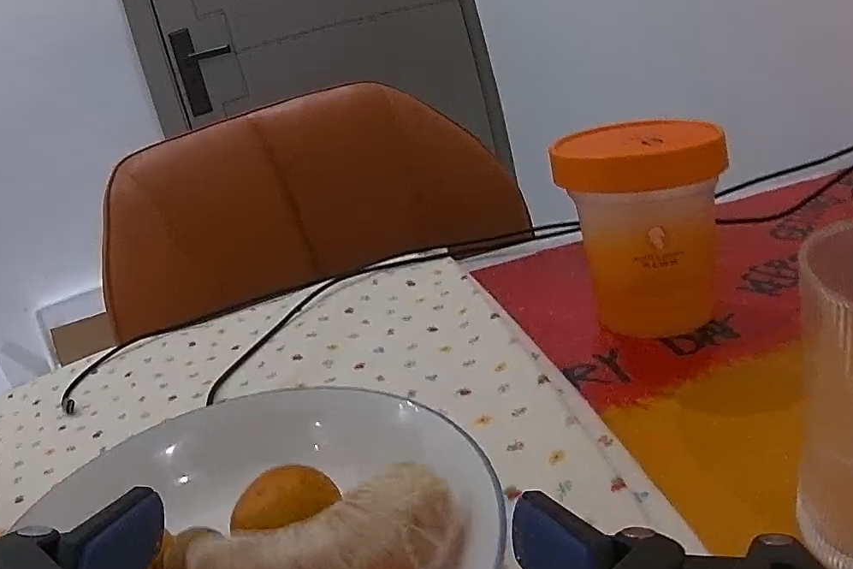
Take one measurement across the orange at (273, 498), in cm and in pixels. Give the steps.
True size ≈ 3.8 cm
Endpoints: (233, 512), (331, 480)
Size in pixels = √((331 - 233)² + (512 - 480)²) = 103 px
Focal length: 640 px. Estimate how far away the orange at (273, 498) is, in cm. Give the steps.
Depth = focal length · true size / size in pixels = 640 · 3.8 / 103 = 23.6 cm
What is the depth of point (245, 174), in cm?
68.3
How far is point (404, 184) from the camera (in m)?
0.708
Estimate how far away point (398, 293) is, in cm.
47.5
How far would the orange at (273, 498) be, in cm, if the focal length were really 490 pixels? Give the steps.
Depth = focal length · true size / size in pixels = 490 · 3.8 / 103 = 18.1 cm
